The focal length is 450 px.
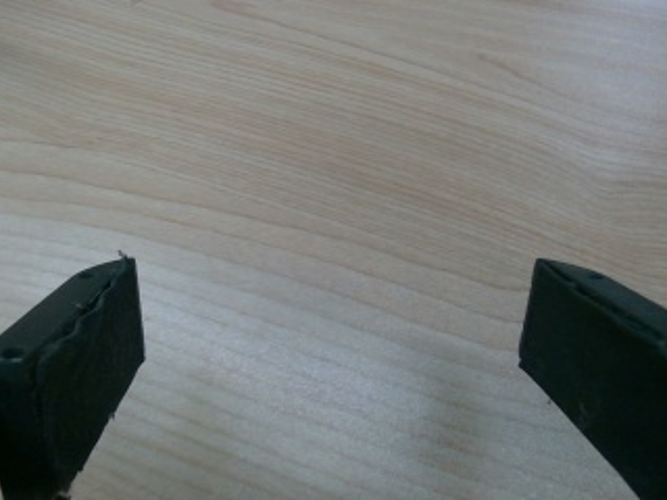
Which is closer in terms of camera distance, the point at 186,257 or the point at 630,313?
the point at 630,313

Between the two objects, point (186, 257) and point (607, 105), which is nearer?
point (186, 257)

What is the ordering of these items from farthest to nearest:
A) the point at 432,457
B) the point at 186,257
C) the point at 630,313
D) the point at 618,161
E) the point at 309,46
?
the point at 309,46 > the point at 618,161 > the point at 186,257 > the point at 432,457 > the point at 630,313

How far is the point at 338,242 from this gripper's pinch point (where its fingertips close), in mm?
33

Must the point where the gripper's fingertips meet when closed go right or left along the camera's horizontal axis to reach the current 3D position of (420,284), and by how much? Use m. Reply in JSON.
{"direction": "right", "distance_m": 0.027}

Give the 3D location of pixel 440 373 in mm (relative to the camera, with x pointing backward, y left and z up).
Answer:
(-127, -29, -34)

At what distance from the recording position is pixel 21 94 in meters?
0.17

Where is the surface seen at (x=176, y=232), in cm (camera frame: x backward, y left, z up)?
(-14.2, 5.1, 0.6)

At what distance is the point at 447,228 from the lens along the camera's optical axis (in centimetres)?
14.9

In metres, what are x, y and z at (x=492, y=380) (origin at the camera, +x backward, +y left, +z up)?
(-0.128, -0.043, -0.036)

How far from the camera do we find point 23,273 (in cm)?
13.3

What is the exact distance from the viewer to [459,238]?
14.7 cm

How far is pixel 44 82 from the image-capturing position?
171mm

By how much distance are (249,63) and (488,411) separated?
0.15 metres

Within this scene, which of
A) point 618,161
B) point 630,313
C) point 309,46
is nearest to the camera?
point 630,313

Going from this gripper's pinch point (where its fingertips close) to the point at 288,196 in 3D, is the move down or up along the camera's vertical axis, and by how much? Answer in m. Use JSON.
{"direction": "up", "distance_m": 0.024}

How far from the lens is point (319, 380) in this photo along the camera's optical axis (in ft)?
0.41

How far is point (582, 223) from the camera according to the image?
0.15 meters

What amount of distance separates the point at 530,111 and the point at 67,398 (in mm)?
173

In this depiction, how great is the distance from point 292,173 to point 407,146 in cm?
4.2

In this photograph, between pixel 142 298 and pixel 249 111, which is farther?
pixel 249 111

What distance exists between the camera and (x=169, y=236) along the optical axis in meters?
0.14

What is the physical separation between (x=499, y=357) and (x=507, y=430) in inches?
0.75

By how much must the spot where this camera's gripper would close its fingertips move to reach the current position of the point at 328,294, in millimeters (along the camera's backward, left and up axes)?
(-23, 0, -7)

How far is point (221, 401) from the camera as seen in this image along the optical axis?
0.12m

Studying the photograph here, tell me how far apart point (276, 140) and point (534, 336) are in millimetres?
107

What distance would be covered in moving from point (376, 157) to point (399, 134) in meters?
0.01
